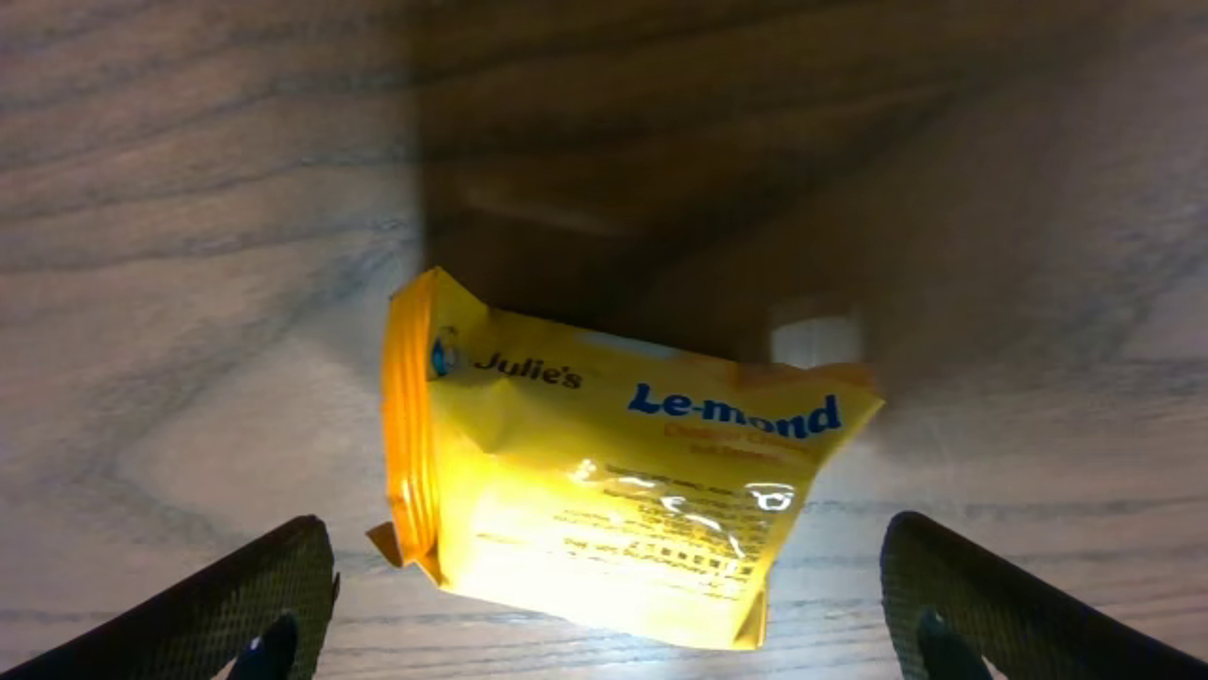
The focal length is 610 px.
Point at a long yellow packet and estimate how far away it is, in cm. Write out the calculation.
Location: (606, 459)
Endpoints: (384, 417), (798, 512)
Size in pixels = √((798 - 384)² + (512 - 417)²) = 425 px
Actual size ≈ 6.1 cm
Depth = focal length · actual size / size in pixels = 610 · 6.1 / 425 = 8.8 cm
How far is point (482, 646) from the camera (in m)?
0.141
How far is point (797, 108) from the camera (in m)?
0.088
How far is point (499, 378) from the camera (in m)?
0.086
